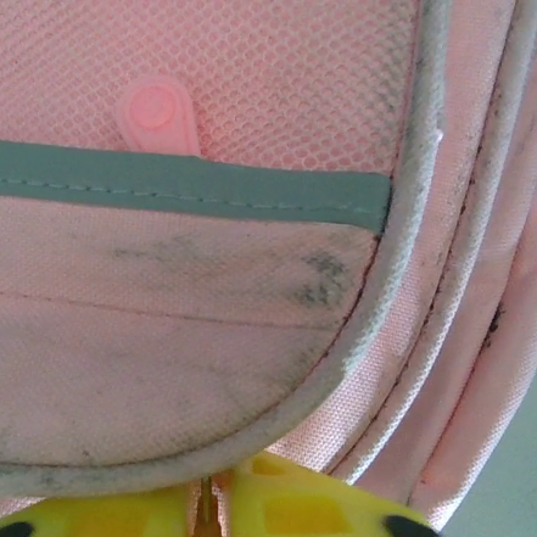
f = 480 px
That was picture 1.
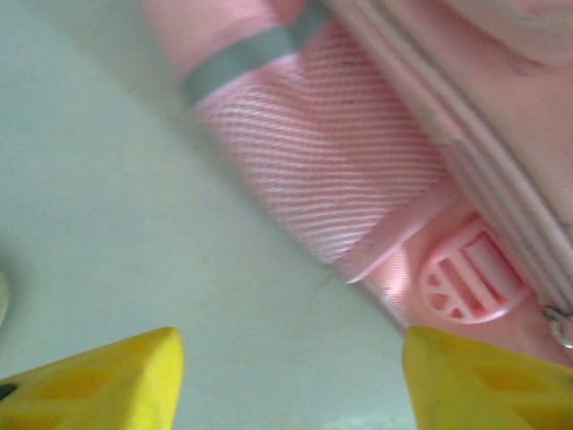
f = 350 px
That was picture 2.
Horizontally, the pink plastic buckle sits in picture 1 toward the left.
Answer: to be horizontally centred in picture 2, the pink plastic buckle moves left.
